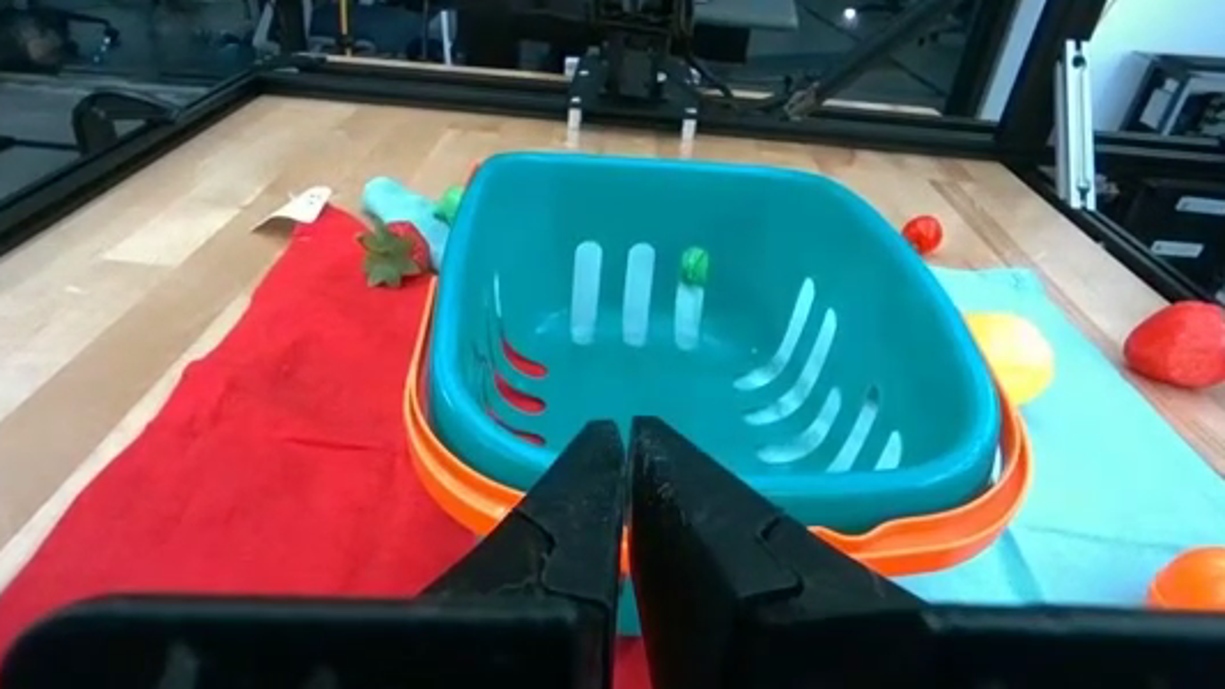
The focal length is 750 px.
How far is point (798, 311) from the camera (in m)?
0.340
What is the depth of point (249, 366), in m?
0.335
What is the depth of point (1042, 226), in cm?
56.5
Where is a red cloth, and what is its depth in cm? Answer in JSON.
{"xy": [260, 499], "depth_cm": 27.0}
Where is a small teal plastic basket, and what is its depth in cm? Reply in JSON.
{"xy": [803, 359], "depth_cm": 33.2}
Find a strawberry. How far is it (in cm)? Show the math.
Position in the image: (1184, 347)
Endpoints: (1176, 385), (1199, 301)
Apparent size = sqrt((1199 - 1176)^2 + (385 - 301)^2) = 87 px
True size: about 4.4 cm
Depth = focal length * true size / apparent size = 750 * 4.4 / 87 = 37.9 cm
